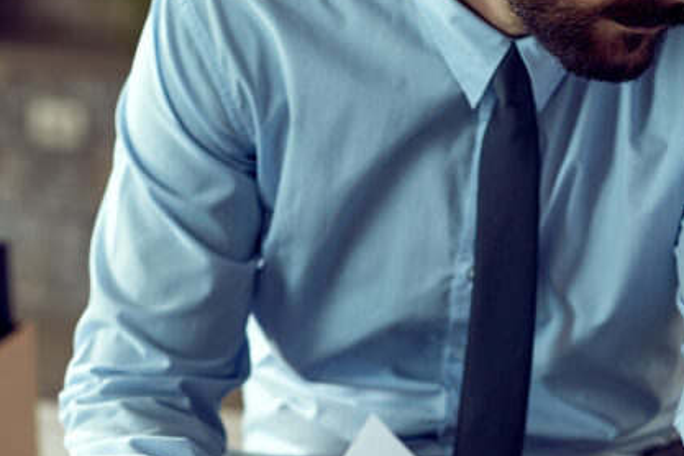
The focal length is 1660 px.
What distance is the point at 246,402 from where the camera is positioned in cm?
143

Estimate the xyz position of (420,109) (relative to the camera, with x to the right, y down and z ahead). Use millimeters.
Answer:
(60, -90, 1272)

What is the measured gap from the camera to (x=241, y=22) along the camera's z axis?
127 centimetres

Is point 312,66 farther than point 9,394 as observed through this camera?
No

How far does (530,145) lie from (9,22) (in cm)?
329

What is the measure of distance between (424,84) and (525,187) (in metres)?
0.11

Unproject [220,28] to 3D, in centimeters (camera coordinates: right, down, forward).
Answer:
(-9, -15, 126)

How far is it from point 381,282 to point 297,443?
163mm

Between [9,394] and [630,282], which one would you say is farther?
[9,394]

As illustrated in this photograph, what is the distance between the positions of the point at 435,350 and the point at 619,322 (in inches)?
5.7

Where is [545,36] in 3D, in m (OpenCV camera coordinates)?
(0.15, -0.14, 1.20)

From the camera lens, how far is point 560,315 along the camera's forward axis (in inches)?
51.4

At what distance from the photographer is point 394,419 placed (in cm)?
132

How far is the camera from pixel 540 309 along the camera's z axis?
1.31 metres

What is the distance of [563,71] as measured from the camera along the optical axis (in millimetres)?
1282

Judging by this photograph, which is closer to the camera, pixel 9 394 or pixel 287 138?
pixel 287 138

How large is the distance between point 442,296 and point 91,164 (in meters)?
2.63

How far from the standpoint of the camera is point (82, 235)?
12.9ft

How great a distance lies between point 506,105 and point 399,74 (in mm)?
85

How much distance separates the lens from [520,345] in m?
1.23

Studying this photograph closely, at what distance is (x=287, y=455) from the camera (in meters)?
1.36
